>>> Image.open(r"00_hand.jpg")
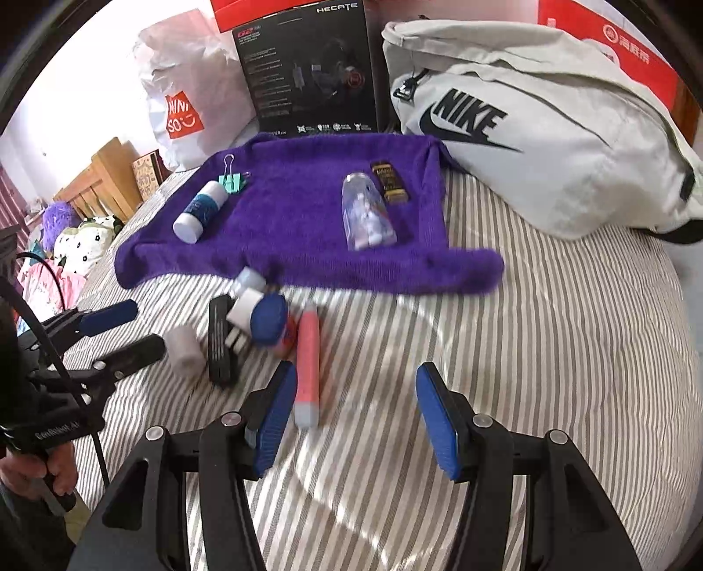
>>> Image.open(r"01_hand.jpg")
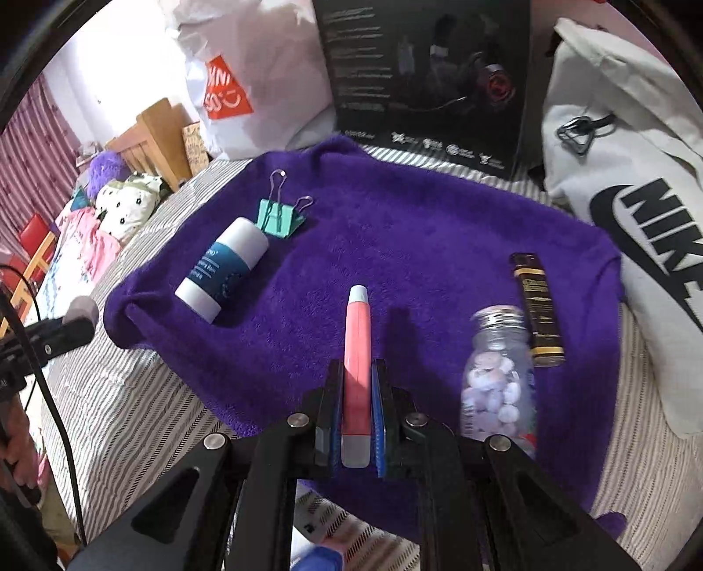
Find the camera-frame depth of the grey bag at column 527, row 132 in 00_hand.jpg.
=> 6.5 inches
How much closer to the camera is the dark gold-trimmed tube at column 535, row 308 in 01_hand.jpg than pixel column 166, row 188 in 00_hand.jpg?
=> 10.1 inches
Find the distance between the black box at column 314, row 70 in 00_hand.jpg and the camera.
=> 11.2 inches
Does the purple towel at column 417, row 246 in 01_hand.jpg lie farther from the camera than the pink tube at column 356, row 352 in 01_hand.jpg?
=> yes
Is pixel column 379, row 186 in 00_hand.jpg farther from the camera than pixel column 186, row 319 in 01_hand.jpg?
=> yes
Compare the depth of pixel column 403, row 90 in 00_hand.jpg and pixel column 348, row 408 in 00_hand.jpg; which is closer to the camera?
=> pixel column 348, row 408 in 00_hand.jpg
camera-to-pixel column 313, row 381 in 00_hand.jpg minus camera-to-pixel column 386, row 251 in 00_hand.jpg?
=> -2.3 inches
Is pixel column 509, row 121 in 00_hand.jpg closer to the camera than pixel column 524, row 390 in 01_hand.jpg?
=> no
